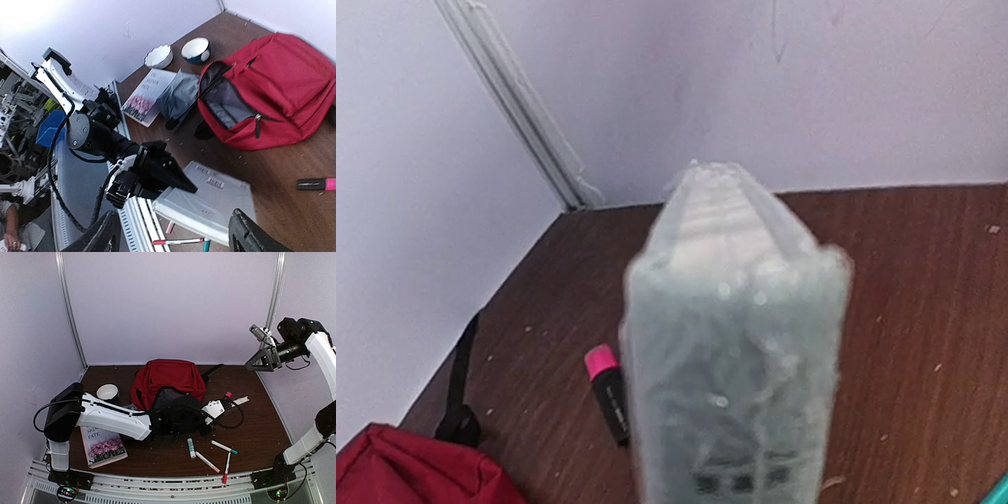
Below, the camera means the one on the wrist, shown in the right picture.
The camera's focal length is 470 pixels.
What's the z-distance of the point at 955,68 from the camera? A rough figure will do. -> 37 centimetres.
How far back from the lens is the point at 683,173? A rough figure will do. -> 64 centimetres.
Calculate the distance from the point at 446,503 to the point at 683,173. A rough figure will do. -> 49 centimetres.
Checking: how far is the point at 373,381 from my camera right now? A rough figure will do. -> 51 centimetres.
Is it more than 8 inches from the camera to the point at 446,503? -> Yes.
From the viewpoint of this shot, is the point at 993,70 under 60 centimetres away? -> Yes.
